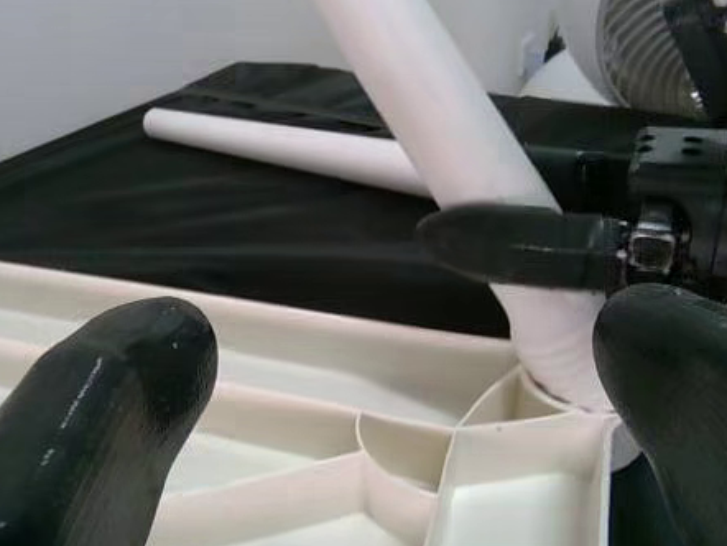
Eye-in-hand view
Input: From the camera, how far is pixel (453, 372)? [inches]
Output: The camera is 11.9 in from pixel (453, 372).
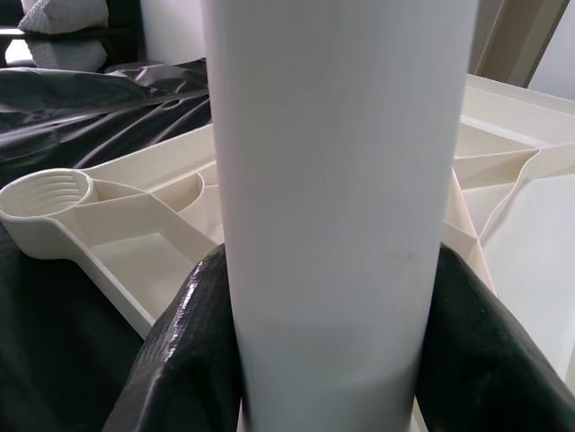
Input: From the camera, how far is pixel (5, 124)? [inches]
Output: The camera is 15.0 in from pixel (5, 124).
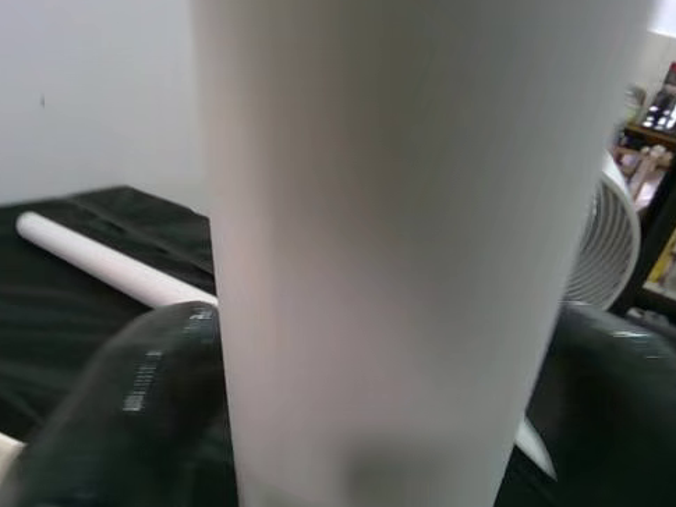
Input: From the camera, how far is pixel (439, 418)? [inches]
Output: The camera is 2.4 in from pixel (439, 418).
